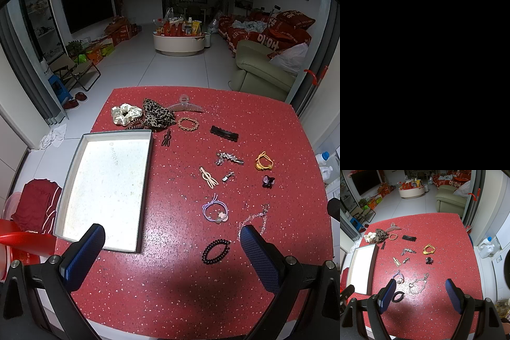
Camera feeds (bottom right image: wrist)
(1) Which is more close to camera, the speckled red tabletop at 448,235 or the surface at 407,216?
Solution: speckled red tabletop at 448,235
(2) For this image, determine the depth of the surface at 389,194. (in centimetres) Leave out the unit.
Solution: 255.4
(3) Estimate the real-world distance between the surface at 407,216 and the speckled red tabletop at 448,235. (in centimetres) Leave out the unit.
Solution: 34.1
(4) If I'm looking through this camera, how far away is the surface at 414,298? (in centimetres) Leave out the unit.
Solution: 29.1
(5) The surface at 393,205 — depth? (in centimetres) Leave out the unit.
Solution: 187.1
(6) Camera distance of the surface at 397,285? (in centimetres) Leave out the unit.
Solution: 32.1
